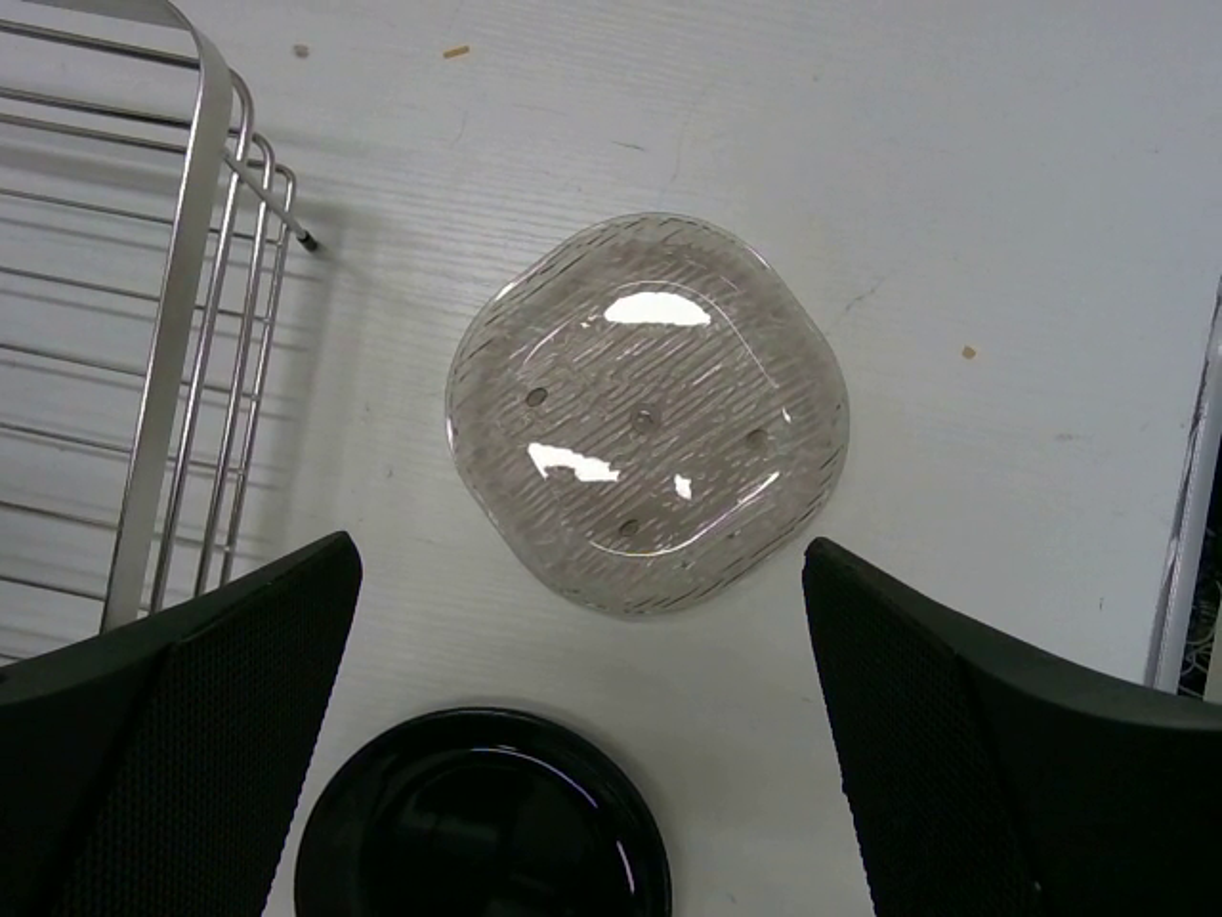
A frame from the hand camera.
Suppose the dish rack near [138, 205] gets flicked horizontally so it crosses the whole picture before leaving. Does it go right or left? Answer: right
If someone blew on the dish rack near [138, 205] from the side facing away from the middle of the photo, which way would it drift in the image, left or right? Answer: right
